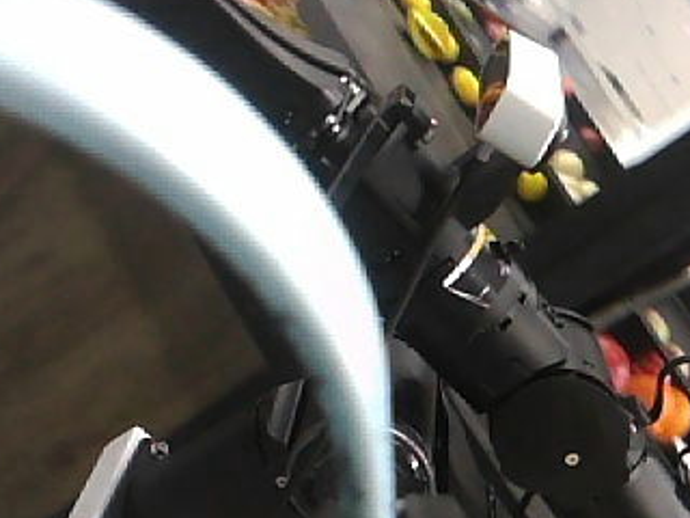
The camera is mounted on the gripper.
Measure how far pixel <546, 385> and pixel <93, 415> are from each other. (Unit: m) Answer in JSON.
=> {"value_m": 0.968}
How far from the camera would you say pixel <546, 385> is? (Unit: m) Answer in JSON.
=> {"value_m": 0.438}
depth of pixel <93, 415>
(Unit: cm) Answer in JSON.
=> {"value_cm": 131.3}
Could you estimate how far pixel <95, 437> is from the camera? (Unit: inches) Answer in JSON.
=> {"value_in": 51.7}
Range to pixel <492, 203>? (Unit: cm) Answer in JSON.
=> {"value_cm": 42.5}
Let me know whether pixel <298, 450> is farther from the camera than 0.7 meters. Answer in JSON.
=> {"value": false}
